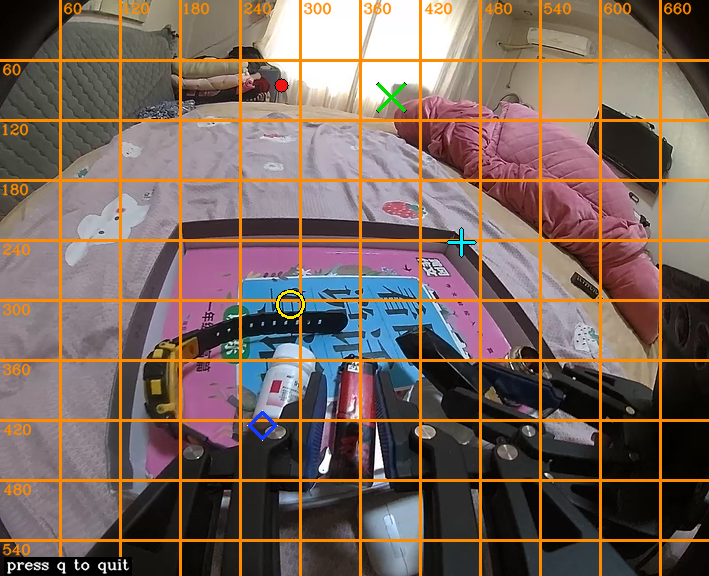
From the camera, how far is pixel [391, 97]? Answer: 2155 mm.
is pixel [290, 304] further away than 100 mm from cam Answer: Yes.
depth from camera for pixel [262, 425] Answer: 120 mm.
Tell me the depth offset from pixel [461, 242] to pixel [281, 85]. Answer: 1550 mm.
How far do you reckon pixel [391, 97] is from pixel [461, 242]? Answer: 2835 mm.
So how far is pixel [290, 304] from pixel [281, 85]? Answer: 2732 mm.
